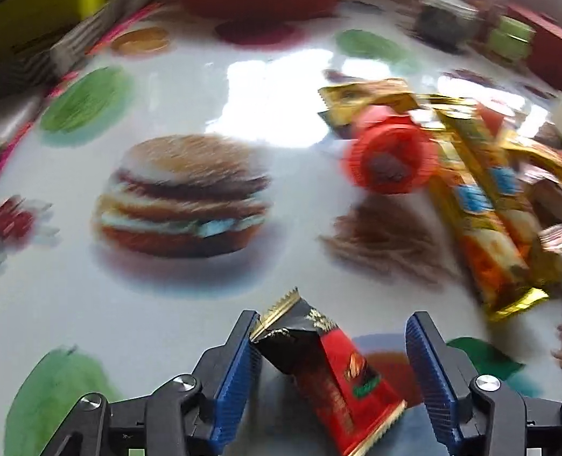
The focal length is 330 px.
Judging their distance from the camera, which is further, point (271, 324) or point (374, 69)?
point (374, 69)

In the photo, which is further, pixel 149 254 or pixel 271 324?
pixel 149 254

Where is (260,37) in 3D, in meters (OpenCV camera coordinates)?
(-0.026, -0.184, 0.284)

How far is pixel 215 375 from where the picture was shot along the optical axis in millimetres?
82

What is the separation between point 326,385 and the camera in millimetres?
99

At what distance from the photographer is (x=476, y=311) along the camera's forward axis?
134mm

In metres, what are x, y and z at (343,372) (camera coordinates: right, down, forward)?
(0.019, 0.047, 0.099)

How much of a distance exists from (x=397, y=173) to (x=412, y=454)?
0.423 ft

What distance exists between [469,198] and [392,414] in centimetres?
10.9

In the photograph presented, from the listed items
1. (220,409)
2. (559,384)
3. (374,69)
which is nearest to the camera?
(220,409)

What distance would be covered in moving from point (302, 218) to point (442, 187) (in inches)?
2.94

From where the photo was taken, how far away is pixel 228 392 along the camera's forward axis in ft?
0.25

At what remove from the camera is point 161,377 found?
11.4cm

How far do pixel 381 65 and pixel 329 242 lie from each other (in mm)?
204

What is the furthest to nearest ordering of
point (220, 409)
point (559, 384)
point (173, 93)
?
point (173, 93)
point (559, 384)
point (220, 409)

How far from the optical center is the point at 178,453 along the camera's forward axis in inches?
2.11

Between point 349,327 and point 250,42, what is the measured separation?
10.60 inches

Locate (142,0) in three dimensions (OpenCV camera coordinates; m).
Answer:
(-0.231, -0.349, 0.393)

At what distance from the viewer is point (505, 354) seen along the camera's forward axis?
0.394 feet

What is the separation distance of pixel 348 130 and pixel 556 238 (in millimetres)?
146

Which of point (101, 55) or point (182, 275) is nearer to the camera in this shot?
point (182, 275)

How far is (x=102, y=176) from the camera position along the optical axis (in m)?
0.17

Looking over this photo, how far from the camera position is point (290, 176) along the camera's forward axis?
17.7cm
